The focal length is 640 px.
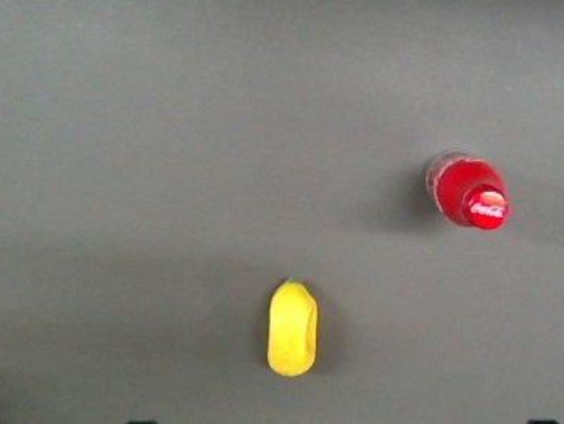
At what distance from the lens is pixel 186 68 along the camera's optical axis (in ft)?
1.914

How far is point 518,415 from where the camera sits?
0.635 metres

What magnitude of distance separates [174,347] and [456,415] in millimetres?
287

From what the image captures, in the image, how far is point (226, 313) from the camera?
0.625m

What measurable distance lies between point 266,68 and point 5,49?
22.3cm

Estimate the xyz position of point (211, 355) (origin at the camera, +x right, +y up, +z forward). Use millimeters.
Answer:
(-67, -139, 636)

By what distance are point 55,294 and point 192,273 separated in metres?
0.128

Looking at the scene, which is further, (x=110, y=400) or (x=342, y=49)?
(x=110, y=400)

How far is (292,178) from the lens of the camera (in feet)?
1.946

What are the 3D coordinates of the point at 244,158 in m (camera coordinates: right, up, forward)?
(-0.034, 0.048, 0.594)

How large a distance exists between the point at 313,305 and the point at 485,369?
0.190m

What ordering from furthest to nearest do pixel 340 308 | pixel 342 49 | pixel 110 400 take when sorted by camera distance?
pixel 110 400, pixel 340 308, pixel 342 49

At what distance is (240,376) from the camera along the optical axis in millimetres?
639

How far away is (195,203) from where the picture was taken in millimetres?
607

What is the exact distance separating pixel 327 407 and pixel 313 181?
8.96 inches

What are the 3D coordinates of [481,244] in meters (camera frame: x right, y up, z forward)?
(0.188, -0.031, 0.588)

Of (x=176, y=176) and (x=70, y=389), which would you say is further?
(x=70, y=389)

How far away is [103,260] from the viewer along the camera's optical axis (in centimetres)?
62.5

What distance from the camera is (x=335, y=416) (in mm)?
637

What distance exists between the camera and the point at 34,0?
0.586 m

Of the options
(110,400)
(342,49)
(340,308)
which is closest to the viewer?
(342,49)

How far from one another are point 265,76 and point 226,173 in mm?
95

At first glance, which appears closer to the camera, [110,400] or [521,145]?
[521,145]
